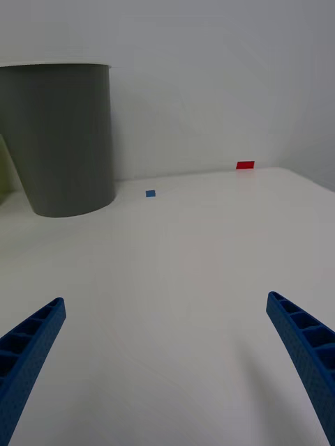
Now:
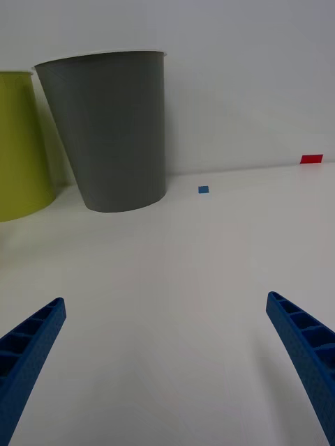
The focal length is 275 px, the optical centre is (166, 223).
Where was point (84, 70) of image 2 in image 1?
[31, 79]
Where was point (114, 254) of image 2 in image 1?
[67, 257]
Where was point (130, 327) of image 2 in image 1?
[87, 320]
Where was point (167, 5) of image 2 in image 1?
[110, 21]
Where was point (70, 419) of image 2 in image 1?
[35, 404]
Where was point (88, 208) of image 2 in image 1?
[37, 213]
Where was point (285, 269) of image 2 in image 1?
[222, 259]
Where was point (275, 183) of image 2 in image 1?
[214, 187]
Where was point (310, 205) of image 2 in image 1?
[243, 205]
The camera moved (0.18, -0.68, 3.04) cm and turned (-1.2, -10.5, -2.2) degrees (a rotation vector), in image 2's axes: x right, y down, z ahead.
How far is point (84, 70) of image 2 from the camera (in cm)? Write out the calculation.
Match in image 1: (31, 79)
Lens distortion: small
Without the rotation = (31, 79) rotated by (1.2, 10.5, 2.2) degrees = (93, 78)
Shift in x = 93 - 84 = 9 px, too small to triangulate
Depth by eye ≈ 34.9 cm
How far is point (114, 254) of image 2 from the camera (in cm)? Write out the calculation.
Match in image 1: (67, 257)
Lens distortion: small
Without the rotation = (67, 257) rotated by (1.2, 10.5, 2.2) degrees = (120, 247)
Shift in y = 247 - 254 = -7 px, too small to triangulate
Depth by eye ≈ 34.2 cm
